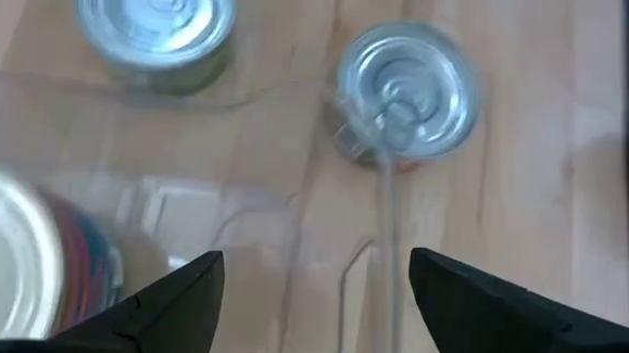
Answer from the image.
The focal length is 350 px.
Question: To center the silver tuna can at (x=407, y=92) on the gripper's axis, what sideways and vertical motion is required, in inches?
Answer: Right 2.4 in, then up 1.7 in

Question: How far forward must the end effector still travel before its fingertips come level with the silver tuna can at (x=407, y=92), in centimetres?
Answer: Approximately 11.3 cm

